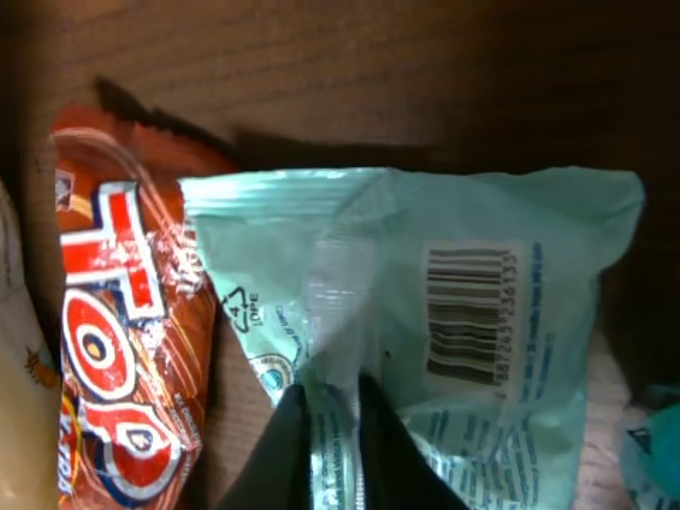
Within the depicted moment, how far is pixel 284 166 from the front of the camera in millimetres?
104

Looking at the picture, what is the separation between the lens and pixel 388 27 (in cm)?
8.8

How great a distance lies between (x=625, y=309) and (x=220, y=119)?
3.68 inches

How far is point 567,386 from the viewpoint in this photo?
0.279ft

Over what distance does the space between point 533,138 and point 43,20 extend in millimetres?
126

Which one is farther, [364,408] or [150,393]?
[150,393]

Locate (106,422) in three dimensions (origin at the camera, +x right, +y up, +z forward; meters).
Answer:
(-0.064, -0.046, 0.124)

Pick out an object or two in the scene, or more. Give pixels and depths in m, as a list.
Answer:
- orange Top snack bar (129, 353): 0.112 m
- mint-green packet (496, 284): 0.081 m

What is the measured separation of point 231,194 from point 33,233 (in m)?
0.09

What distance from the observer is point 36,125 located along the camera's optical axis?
13.0cm

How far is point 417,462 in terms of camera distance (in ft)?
0.21

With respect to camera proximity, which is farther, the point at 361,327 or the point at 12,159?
the point at 12,159

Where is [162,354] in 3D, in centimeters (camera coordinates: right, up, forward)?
(-4.4, -2.5, 11.2)

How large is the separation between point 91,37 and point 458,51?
0.09m

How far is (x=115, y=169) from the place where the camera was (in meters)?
0.10

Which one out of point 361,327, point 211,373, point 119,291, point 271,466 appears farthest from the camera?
point 211,373

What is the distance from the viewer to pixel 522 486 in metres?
0.09

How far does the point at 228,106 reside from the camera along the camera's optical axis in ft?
0.34
